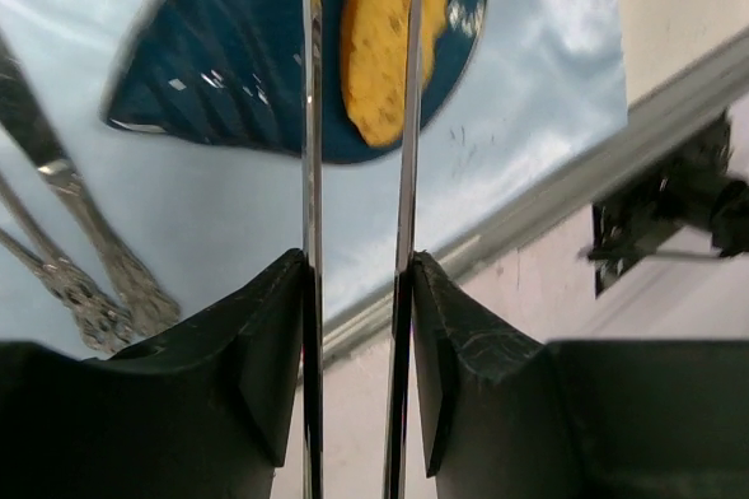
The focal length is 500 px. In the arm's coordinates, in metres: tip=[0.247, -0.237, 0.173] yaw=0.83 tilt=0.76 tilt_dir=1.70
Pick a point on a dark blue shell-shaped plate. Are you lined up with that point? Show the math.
Dark blue shell-shaped plate: pixel (213, 74)
Going straight down, the gripper lands at: (222, 157)
Offset right in the picture ≈ -0.006 m
Offset up in the picture ≈ 0.046 m
Picture right, in the arm's axes = (cos(yaw), sin(yaw)) = (cos(0.83), sin(0.83)) = (0.675, 0.738)
Picture up, in the arm's axes = (-sin(yaw), cos(yaw)) = (-0.738, 0.675)
Move = offset right × picture right + offset up × picture up = -0.006 × (0.675, 0.738) + 0.046 × (-0.738, 0.675) = (-0.038, 0.027) m
Goal = tip + move = (0.247, -0.237) + (-0.038, 0.027) = (0.209, -0.210) m
Distance to move = √((-0.038)² + 0.027²) = 0.047 m
Lined up (within 0.02 m)? 0.047 ≥ 0.02, so no
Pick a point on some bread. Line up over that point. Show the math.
Bread: pixel (377, 4)
Going straight down, the gripper lands at: (222, 157)
Offset right in the picture ≈ 0.069 m
Offset up in the picture ≈ 0.078 m
Picture right, in the arm's axes = (cos(yaw), sin(yaw)) = (cos(0.83), sin(0.83)) = (0.675, 0.738)
Picture up, in the arm's axes = (-sin(yaw), cos(yaw)) = (-0.738, 0.675)
Move = offset right × picture right + offset up × picture up = 0.069 × (0.675, 0.738) + 0.078 × (-0.738, 0.675) = (-0.011, 0.104) m
Goal = tip + move = (0.247, -0.237) + (-0.011, 0.104) = (0.236, -0.133) m
Distance to move = √((-0.011)² + 0.104²) = 0.105 m
Already lined up (within 0.02 m)? 0.105 ≥ 0.02, so no
